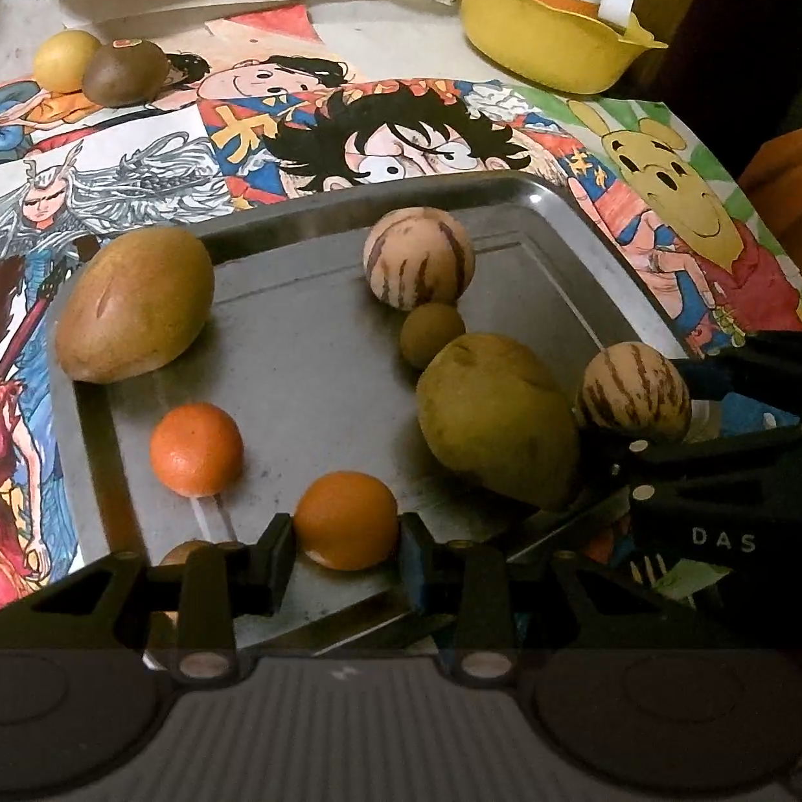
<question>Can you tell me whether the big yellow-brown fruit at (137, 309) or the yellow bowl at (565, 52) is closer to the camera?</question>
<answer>The big yellow-brown fruit.</answer>
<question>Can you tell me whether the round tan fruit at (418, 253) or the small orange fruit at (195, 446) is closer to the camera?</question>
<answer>The small orange fruit.</answer>
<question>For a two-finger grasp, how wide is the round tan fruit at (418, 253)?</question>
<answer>4.9 centimetres.</answer>
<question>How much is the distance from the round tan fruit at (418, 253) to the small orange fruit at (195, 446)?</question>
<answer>11.6 centimetres.</answer>
